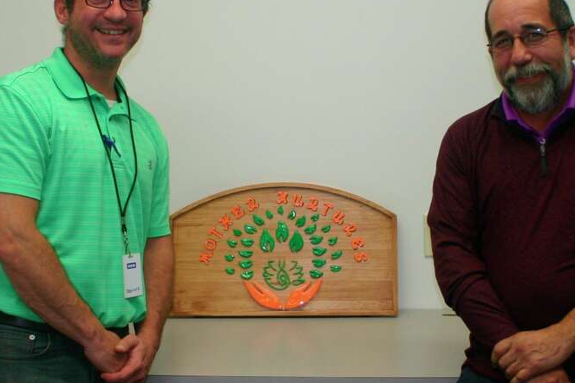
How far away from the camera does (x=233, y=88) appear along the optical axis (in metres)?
2.32

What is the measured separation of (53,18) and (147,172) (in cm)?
96

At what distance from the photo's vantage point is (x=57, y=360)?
4.81 feet

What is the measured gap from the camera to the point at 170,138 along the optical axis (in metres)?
2.36

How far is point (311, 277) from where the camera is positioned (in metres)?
2.26

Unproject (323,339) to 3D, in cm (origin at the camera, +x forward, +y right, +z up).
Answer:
(204, 10, -39)

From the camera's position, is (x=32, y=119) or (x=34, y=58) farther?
(x=34, y=58)

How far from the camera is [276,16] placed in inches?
90.4

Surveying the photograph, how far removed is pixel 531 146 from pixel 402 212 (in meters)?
0.79

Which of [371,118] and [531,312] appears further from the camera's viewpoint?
[371,118]

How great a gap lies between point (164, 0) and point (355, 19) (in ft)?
1.87

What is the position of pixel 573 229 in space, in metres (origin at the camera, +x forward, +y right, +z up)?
(1.50, 0.56, -0.07)

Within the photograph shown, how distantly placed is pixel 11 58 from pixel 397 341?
4.63 ft

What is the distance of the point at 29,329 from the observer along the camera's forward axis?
1.45 m

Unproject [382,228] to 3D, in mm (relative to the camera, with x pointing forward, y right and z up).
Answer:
(2258, 275, -107)

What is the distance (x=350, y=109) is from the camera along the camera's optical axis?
230cm

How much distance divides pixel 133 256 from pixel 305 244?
0.78m

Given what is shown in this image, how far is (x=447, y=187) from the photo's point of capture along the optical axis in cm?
164

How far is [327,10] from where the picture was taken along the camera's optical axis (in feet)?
7.49

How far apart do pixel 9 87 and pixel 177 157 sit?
97 centimetres
